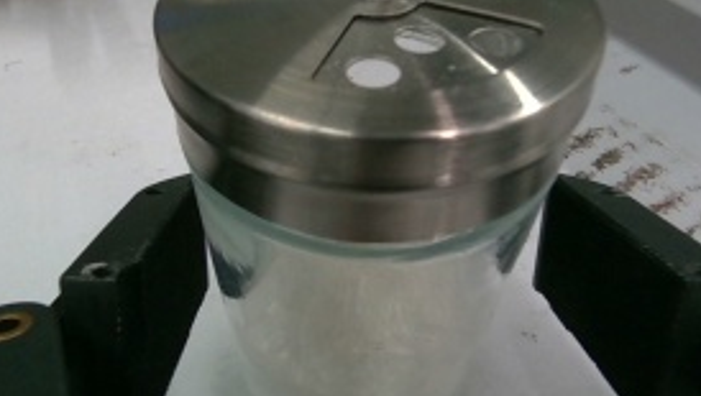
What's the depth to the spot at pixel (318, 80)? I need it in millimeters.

50 millimeters

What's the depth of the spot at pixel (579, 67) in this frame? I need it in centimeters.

5.2 centimeters

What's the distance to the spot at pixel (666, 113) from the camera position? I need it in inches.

8.4 inches

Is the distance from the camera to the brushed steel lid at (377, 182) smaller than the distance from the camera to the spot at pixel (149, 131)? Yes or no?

yes

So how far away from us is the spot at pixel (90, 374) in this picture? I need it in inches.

2.6 inches

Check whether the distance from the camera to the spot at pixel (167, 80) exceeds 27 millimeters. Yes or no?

yes

